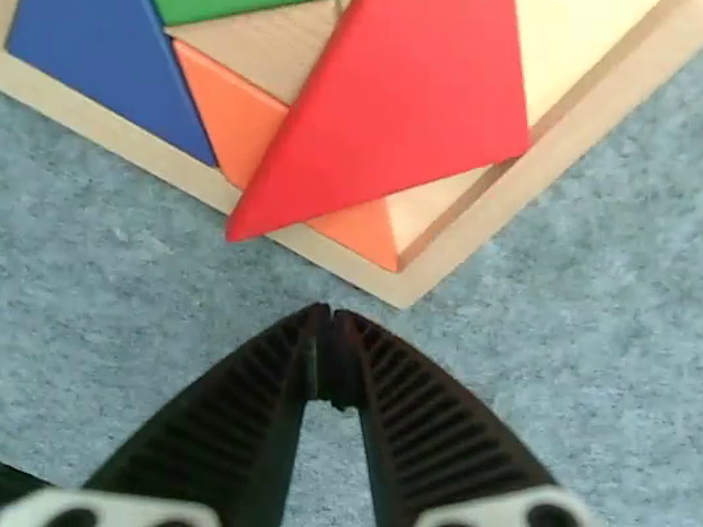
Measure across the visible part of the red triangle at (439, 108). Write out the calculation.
Actual size ≈ 4.7 cm
Endpoints: (328, 45), (521, 154)
Apparent size = √((521 - 328)² + (154 - 45)²) = 222 px
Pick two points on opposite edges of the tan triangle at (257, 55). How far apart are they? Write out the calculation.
Actual size ≈ 1.6 cm
Endpoints: (250, 12), (264, 90)
Apparent size = √((264 - 250)² + (90 - 12)²) = 79 px
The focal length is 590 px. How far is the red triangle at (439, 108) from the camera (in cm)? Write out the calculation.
Depth = focal length · actual size / apparent size = 590 · 4.7 / 222 = 12.5 cm
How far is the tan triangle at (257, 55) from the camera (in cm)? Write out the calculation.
Depth = focal length · actual size / apparent size = 590 · 1.6 / 79 = 11.9 cm
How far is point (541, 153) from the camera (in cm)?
13.0
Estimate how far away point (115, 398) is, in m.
0.209
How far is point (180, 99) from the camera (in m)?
0.127
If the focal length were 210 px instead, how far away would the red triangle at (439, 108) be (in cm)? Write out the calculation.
Depth = focal length · actual size / apparent size = 210 · 4.7 / 222 = 4.4 cm
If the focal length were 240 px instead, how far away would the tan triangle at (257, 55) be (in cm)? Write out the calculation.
Depth = focal length · actual size / apparent size = 240 · 1.6 / 79 = 4.9 cm
